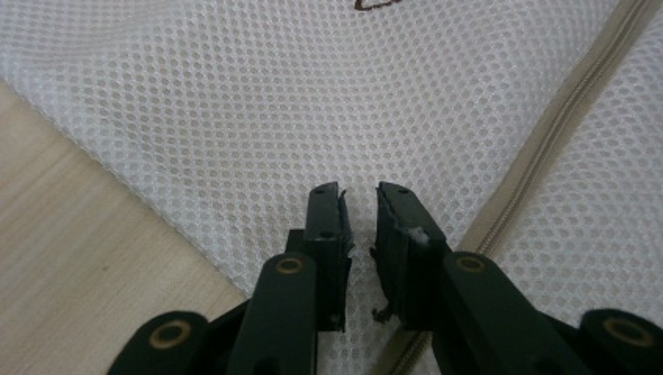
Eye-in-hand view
Prompt: Could you estimate how far the spot at pixel 193,49 is from the camera?
Response: 0.132 m

Prompt: How far does the spot at pixel 549,233 lie from the point of view of this shot?
Response: 0.102 m

Prompt: Estimate the true distance between the spot at pixel 471,321 and the zipper @ 546,147.
Response: 0.101 m

